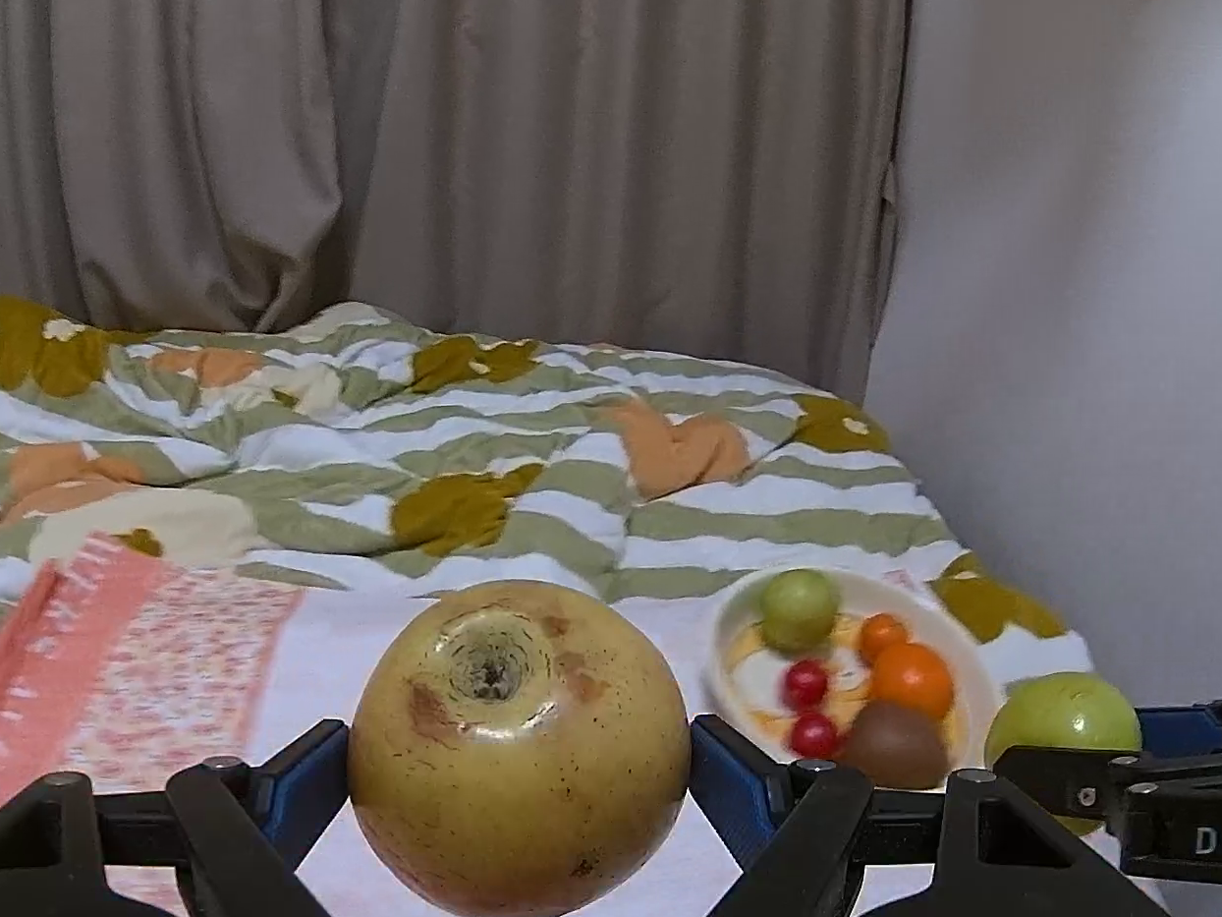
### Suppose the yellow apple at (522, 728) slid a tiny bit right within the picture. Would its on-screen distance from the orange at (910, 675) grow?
no

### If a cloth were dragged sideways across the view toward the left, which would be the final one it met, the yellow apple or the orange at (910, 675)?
the yellow apple

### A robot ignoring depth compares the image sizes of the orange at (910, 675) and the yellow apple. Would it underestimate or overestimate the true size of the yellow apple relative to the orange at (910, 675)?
overestimate

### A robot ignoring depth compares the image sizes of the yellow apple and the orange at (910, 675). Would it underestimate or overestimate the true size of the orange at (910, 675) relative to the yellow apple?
underestimate

